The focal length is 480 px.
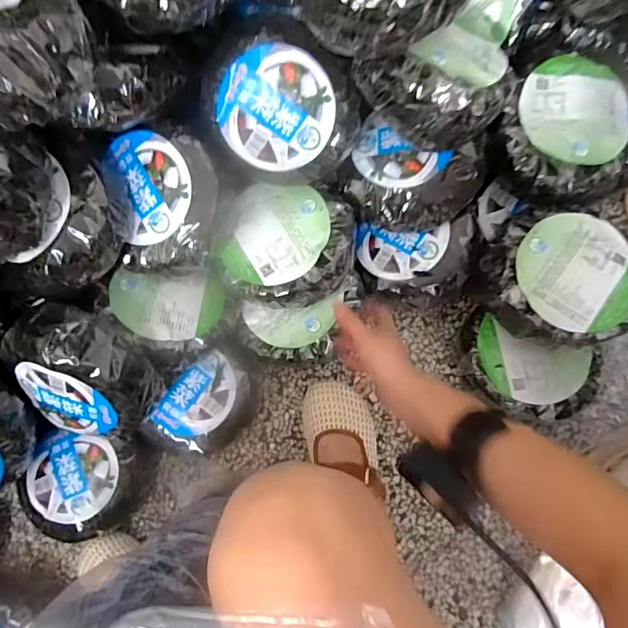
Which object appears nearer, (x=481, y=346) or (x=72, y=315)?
(x=72, y=315)

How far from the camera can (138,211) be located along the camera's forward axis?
0.571 meters

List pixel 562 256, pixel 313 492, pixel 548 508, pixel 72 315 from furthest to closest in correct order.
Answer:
pixel 562 256, pixel 72 315, pixel 548 508, pixel 313 492

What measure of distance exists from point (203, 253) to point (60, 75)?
9.81 inches

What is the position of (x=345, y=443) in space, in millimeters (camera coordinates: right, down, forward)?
(43, 188, 699)

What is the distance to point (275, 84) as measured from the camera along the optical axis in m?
0.532

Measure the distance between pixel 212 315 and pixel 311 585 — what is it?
429 mm

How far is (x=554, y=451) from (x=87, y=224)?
0.501 meters

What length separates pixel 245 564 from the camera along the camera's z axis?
269 millimetres

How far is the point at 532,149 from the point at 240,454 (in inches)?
23.61

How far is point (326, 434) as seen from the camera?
27.49 inches

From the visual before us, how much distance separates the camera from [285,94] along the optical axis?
0.538 m

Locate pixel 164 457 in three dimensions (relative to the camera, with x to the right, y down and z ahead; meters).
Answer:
(-0.235, 0.224, 0.727)

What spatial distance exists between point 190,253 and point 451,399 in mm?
349

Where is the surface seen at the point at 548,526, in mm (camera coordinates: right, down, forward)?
(161, 148, 344)

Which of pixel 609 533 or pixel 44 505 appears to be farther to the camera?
pixel 44 505

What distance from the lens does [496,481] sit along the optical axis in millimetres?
377

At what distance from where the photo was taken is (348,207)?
0.641 metres

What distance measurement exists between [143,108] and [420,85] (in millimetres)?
293

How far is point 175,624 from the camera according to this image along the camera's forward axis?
272mm

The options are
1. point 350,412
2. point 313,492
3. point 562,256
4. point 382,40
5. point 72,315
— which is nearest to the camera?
point 313,492

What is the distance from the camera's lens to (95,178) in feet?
1.701

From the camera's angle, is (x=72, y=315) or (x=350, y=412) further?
(x=350, y=412)
